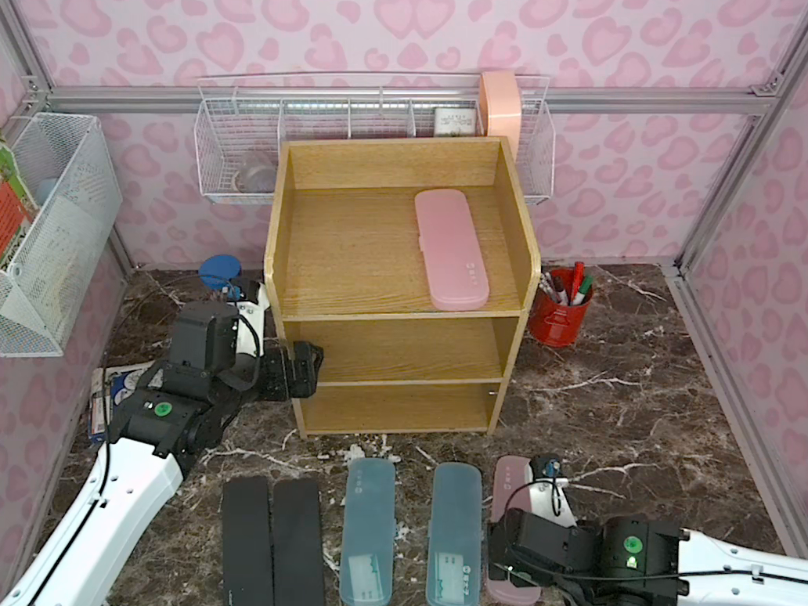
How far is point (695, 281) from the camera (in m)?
1.26
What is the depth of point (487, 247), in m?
0.81
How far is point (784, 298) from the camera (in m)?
1.00
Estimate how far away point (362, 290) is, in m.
0.76
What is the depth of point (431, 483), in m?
0.92
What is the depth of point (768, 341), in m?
1.04
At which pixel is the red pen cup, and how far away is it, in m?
(556, 317), 1.058 m
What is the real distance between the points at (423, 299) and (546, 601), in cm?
46.0
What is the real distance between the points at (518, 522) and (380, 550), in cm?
32.9
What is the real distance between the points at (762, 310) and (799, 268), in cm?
10.5
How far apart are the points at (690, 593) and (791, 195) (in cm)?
77.7
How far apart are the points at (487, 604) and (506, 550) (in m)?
0.30
